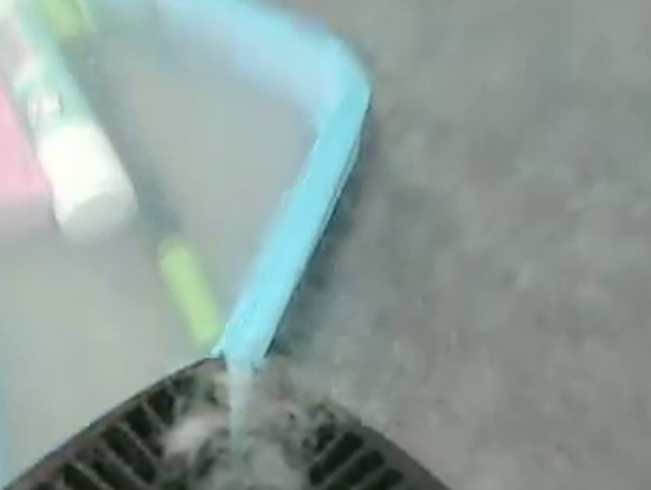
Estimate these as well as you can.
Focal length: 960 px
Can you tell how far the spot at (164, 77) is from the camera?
28.2cm
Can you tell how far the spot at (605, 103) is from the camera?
31.9cm
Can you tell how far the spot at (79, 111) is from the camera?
26.7cm
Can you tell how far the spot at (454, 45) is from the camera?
32.0cm
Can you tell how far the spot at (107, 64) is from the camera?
28.0cm
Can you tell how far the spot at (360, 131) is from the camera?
28.5cm
